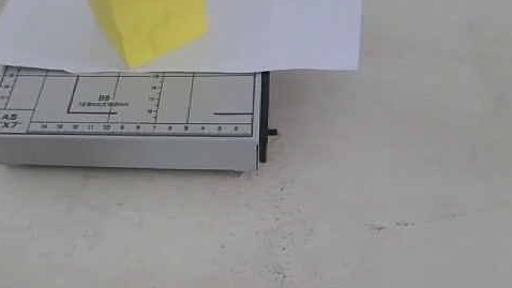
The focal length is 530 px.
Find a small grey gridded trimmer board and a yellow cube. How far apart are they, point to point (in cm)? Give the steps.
Small grey gridded trimmer board: at (109, 119), depth ≈ 33.1 cm
Yellow cube: at (148, 5), depth ≈ 32.0 cm
Gap in the image plane ≈ 7.1 cm
Depth gap = 33.1 − 32.0 = 1.1 cm
Total distance = √(gap in the image plane² + depth gap²) = √(7.1² + 1.1²) = 7.2 cm
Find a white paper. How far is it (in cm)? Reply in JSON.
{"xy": [279, 17], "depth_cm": 36.2}
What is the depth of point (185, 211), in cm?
33.3
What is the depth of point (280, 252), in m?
0.312
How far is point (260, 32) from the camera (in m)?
0.357
